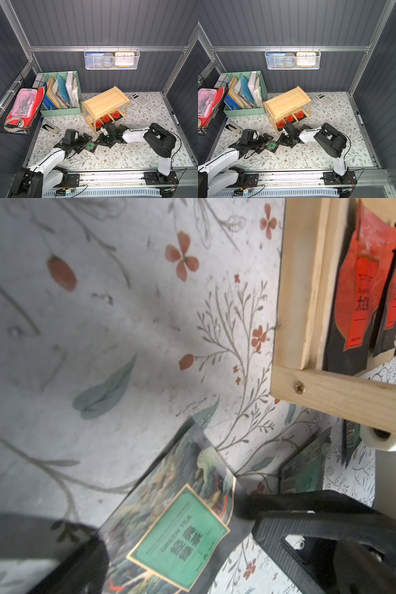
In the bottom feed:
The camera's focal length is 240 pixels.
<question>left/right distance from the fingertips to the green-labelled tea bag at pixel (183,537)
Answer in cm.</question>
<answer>1.9 cm left.</answer>
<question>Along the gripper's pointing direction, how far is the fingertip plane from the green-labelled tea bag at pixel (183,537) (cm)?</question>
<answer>2.6 cm.</answer>
